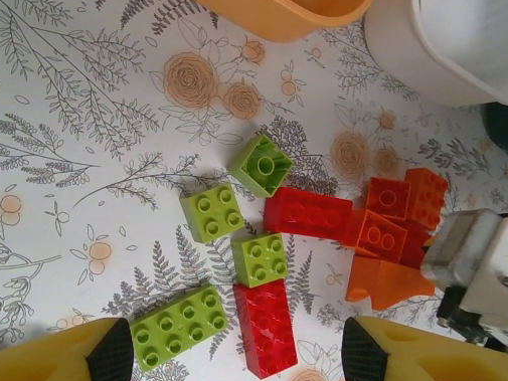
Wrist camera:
How much reach is still needed along the approach axis to get level with the loose legos @ (307, 213)? No need to be exact. Tell me briefly. Answer: That'd be 18 centimeters.
Relative to where the hand is now, is the loose legos @ (307, 213) left or right? Tell me briefly. Answer: right
